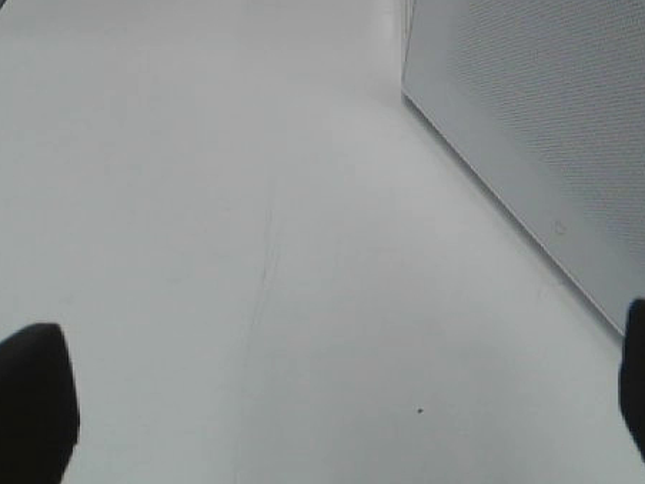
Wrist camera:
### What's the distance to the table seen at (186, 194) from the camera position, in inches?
The depth is 18.0 inches.

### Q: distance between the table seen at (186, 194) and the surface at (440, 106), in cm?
approx 18.5 centimeters

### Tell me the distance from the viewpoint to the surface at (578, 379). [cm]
Its depth is about 37.6 centimeters.

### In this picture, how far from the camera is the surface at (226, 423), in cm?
It's 35.9 centimeters away.

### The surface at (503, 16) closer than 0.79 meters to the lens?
yes

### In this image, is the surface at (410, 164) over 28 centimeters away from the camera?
yes

